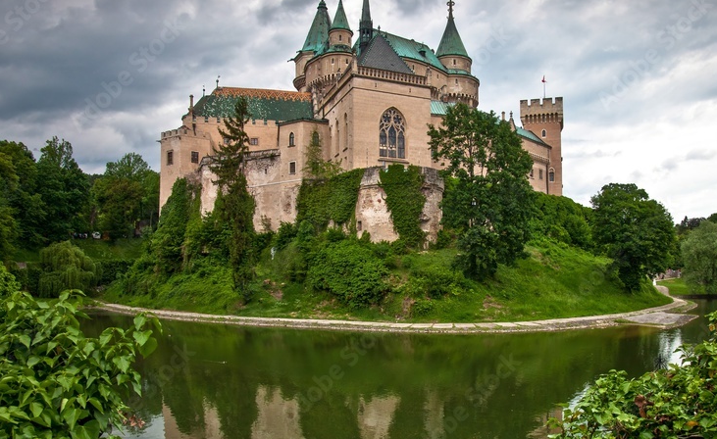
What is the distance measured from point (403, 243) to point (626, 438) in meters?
29.8

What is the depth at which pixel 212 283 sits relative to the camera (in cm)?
3752

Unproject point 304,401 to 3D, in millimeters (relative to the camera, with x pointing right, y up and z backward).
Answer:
(-1449, -4954, -14364)

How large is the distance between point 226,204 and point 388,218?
37.6 feet

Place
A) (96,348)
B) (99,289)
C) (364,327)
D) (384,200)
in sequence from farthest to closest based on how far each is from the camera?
(99,289) → (384,200) → (364,327) → (96,348)

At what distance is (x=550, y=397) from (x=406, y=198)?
22.0m

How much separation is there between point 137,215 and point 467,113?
43936 millimetres

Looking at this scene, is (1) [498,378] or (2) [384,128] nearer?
(1) [498,378]

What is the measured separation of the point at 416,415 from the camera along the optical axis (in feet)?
42.5

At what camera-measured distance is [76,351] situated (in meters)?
3.53

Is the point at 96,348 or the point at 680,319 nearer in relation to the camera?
the point at 96,348

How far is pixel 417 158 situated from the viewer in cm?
3976

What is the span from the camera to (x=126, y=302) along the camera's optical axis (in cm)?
4112

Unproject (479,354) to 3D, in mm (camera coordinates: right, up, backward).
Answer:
(4827, -5360, -20566)

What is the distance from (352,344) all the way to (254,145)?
91.8ft

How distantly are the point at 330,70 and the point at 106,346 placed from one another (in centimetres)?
4638

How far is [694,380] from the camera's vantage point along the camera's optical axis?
4.25 metres

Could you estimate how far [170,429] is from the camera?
12.4m

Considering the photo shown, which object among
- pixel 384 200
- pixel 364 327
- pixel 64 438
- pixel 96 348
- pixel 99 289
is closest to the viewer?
pixel 64 438

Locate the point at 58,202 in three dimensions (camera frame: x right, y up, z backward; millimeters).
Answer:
(-29507, 1735, -53059)

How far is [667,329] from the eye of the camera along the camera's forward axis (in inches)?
1063

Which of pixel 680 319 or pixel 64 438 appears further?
pixel 680 319

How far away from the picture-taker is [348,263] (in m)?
32.6
